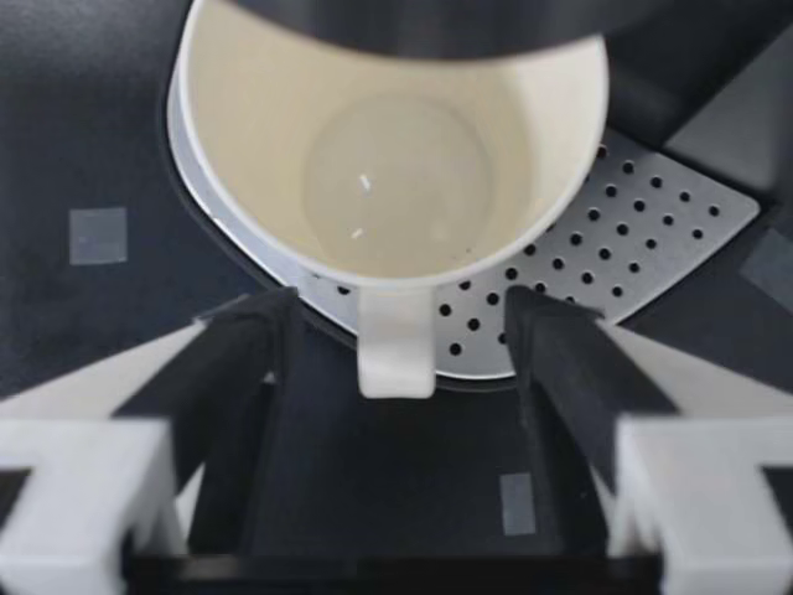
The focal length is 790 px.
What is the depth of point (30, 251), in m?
0.262
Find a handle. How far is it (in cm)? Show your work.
Location: (397, 353)
Edge pixels: (357, 343), (433, 341)
Apparent size = √((433 - 357)² + (343 - 341)²) = 76 px
Physical size ≈ 1.5 cm
Distance from the camera = focal length × physical size / apparent size = 790 × 1.5 / 76 = 15.6 cm
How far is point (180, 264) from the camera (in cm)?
26.1
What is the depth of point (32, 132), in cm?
26.5
